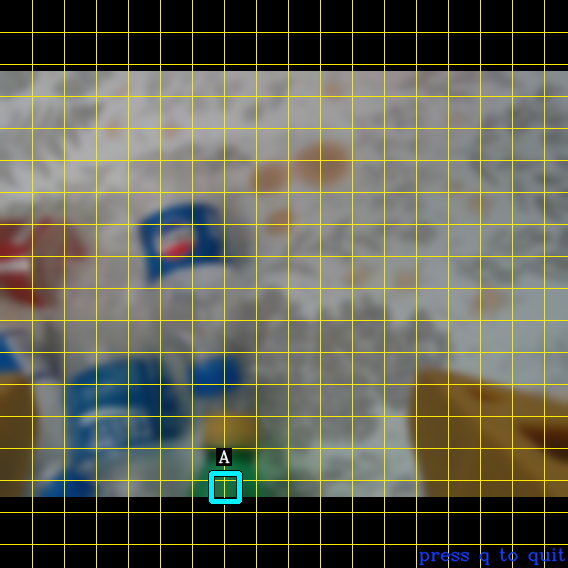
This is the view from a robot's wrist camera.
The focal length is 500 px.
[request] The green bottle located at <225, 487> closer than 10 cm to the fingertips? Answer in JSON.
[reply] {"result": false}
